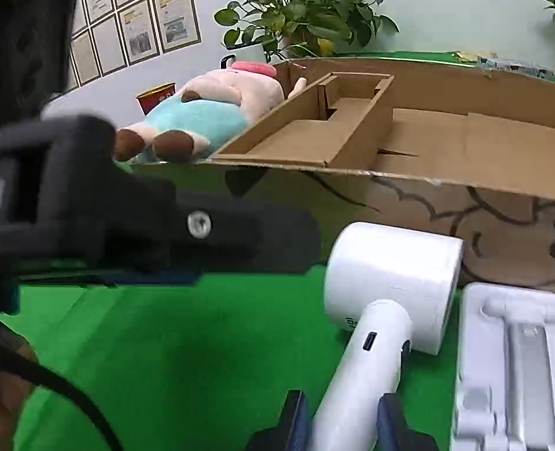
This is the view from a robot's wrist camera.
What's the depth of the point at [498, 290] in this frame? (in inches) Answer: About 6.4 in
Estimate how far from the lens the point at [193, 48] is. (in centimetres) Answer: About 144.8 cm
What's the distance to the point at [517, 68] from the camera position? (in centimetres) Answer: About 72.4 cm
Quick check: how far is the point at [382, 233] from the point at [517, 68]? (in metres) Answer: About 0.905 m
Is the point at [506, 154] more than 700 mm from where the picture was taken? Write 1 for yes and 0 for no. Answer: 0
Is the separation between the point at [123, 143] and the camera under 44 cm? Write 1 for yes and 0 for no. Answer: 1
